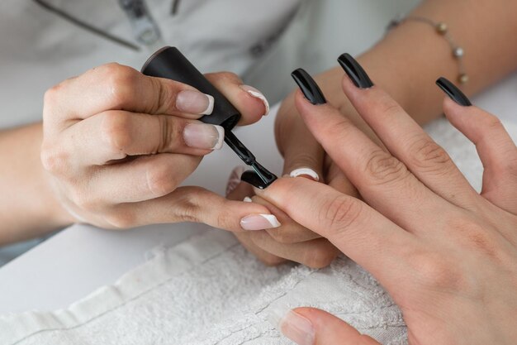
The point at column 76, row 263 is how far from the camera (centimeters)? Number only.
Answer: 35.4
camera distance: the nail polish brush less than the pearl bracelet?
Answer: Yes
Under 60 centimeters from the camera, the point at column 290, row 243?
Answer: Yes
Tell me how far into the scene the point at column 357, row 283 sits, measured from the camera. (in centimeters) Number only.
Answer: 31.9
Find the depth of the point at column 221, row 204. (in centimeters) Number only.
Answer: 31.8
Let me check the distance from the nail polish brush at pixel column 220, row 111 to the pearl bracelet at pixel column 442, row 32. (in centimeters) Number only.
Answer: 15.5
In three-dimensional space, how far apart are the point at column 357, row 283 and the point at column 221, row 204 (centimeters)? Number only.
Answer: 5.9
